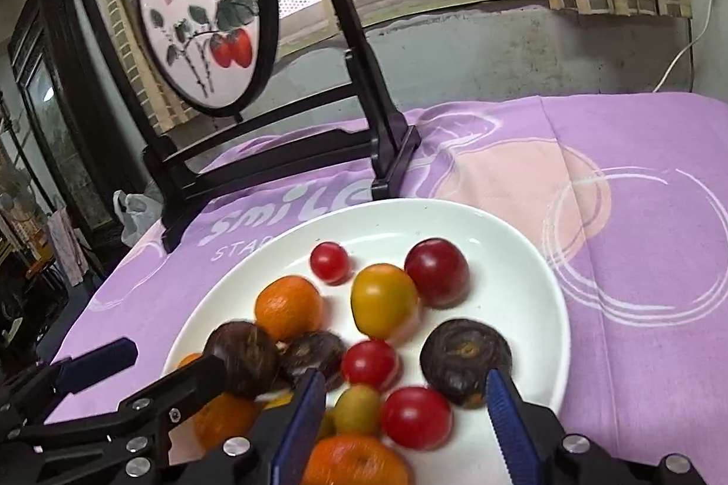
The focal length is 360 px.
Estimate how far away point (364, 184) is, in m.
0.365
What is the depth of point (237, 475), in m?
0.067
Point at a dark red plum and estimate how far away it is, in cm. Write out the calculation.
Position in the image: (437, 273)
Edge pixels: (422, 241), (456, 303)
Size in the image = sqrt((456 - 422)^2 + (303 - 241)^2) = 71 px
Physical size: about 4.1 cm
Distance = focal length * physical size / size in the image = 360 * 4.1 / 71 = 20.8 cm
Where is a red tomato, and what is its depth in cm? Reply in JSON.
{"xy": [417, 418], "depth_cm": 14.4}
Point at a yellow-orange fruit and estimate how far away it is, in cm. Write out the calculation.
Position in the image: (384, 300)
Edge pixels: (356, 326), (407, 274)
Size in the image = sqrt((407 - 356)^2 + (326 - 274)^2) = 73 px
Physical size: about 3.9 cm
Distance = focal length * physical size / size in the image = 360 * 3.9 / 73 = 19.2 cm
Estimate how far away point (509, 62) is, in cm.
77.3
